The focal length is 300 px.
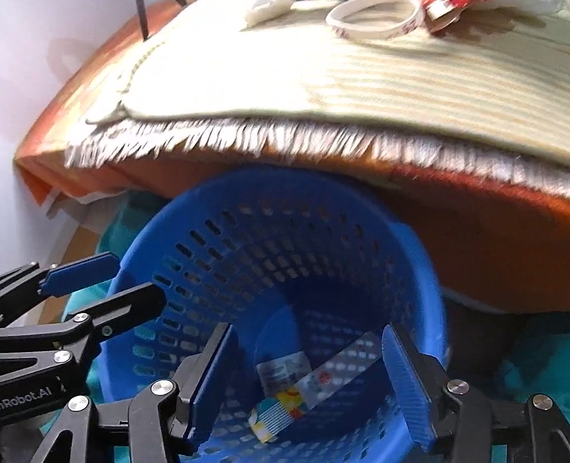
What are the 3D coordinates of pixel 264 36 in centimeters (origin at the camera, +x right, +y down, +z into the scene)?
(-2.1, -16.9, 22.3)

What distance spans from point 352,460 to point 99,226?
797mm

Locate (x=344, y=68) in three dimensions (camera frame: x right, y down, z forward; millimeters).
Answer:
(35, -103, 169)

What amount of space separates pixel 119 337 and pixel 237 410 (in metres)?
0.17

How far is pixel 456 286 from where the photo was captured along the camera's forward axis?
0.763 ft

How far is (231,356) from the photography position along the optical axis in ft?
0.33

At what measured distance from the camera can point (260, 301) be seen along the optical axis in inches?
15.37

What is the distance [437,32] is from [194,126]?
18.6 cm

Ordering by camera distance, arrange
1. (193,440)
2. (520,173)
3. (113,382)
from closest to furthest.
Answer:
(193,440)
(520,173)
(113,382)

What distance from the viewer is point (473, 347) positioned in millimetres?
282

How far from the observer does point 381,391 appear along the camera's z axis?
0.31m

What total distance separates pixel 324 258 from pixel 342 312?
0.379 feet

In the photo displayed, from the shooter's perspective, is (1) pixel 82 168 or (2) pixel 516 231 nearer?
(2) pixel 516 231

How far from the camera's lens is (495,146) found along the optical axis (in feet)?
0.39

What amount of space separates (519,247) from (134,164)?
11.20 inches

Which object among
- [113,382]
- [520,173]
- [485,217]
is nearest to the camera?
[520,173]

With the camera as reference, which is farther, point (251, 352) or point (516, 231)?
point (251, 352)

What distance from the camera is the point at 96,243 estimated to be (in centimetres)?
69.1

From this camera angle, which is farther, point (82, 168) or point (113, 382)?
point (82, 168)

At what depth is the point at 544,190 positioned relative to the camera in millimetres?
104

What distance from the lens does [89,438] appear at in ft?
0.16

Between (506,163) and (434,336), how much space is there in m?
0.09

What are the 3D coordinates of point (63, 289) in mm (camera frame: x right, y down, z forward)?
(-143, 34, 154)
